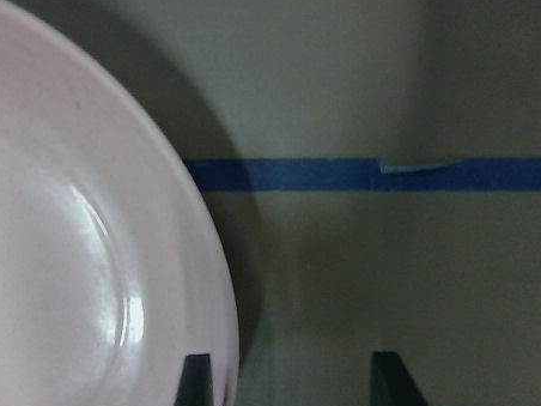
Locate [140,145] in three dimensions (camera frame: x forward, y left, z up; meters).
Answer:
(0.152, 0.036, 0.016)

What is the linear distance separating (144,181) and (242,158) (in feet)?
0.099

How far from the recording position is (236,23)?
6.12 inches

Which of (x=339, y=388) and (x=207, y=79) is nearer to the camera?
(x=207, y=79)

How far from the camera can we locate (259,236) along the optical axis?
0.173m

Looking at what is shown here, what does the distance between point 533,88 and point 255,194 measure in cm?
8.4

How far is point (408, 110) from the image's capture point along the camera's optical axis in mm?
159

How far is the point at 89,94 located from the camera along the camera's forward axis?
152mm

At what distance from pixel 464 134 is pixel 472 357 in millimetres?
71

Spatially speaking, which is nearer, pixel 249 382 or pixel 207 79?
pixel 207 79

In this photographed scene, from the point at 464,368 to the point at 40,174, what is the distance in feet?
0.479

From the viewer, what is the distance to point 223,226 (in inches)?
6.79

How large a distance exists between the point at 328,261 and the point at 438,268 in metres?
0.033

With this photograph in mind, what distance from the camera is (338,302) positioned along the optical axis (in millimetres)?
177

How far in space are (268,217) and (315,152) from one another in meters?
0.025

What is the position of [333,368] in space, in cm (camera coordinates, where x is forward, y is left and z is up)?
(18.3, -2.0, -5.4)

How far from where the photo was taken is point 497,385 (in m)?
0.180

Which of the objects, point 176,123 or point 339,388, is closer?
point 176,123

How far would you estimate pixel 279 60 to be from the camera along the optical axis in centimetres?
15.7

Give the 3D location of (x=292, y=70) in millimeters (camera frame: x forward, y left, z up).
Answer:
(158, -6, 38)

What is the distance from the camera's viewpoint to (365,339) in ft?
0.589
